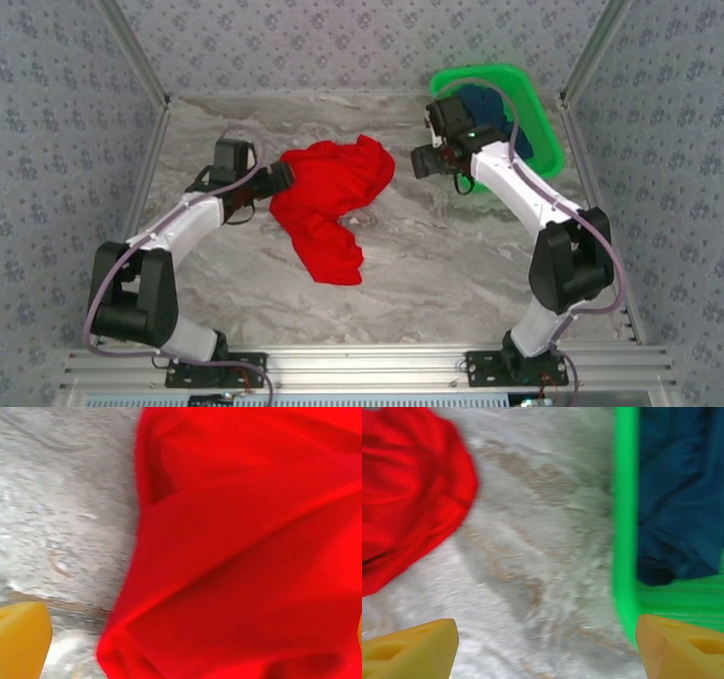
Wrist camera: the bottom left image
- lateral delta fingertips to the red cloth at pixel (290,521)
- Right 3.2 cm
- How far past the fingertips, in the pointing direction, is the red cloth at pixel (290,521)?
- 4.0 cm
